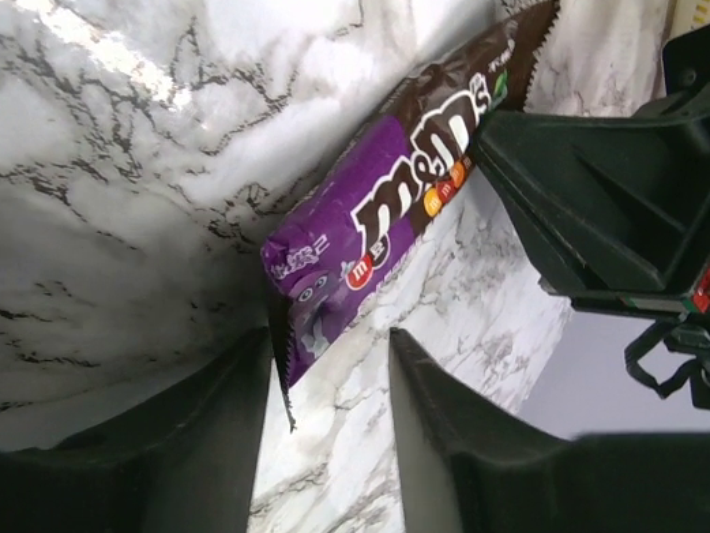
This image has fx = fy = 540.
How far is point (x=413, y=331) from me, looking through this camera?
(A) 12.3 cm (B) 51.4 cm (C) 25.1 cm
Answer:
(C)
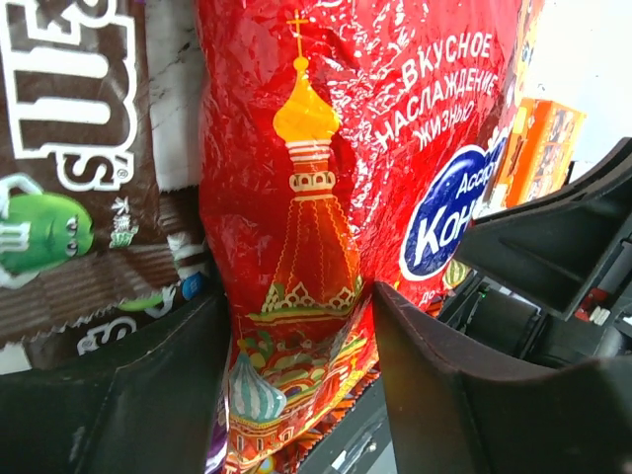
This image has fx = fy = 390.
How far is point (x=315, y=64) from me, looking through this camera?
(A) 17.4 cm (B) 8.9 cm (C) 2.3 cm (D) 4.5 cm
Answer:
(B)
